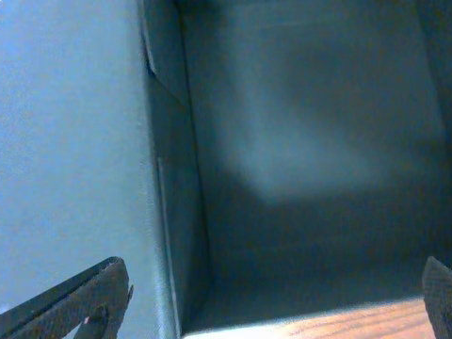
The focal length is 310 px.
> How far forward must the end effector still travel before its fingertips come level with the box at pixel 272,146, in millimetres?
131 millimetres
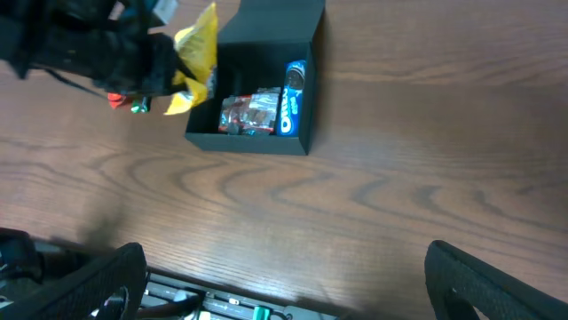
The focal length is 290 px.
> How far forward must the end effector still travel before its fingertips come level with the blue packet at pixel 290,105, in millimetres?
412 millimetres
